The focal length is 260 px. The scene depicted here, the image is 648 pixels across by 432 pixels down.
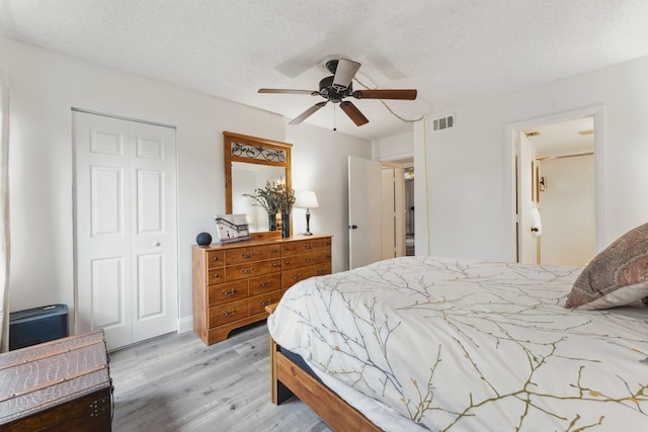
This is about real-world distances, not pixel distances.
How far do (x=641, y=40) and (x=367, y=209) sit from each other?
128 inches

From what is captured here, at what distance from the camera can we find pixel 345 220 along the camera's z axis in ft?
14.5

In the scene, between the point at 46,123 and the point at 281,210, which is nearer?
the point at 46,123

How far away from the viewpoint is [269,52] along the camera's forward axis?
210 centimetres

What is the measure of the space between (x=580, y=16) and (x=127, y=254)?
3972mm

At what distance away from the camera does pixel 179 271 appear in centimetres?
270

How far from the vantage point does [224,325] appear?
8.21ft

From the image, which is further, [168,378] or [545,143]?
[545,143]

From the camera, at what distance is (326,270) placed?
11.1 ft

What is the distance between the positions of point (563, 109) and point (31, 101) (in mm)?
4684

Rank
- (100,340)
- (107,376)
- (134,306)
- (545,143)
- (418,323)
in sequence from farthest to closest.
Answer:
(545,143), (134,306), (100,340), (107,376), (418,323)

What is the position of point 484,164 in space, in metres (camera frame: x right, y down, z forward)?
(1.93, -0.62, 3.17)

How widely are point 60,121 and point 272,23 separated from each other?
188 cm

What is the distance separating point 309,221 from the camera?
3.82 meters

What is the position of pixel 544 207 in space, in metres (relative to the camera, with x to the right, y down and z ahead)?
(4.26, -0.16, 5.09)

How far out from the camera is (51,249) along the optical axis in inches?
81.4

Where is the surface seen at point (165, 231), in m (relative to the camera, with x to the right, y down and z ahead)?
(-1.59, 0.15, 2.65)

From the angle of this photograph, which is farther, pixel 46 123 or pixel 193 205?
pixel 193 205

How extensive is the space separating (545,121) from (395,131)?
1943 millimetres

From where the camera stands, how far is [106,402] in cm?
121

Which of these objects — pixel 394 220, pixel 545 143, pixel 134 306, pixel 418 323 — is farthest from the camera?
pixel 394 220

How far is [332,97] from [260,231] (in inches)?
70.5

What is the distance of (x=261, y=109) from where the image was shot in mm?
3273
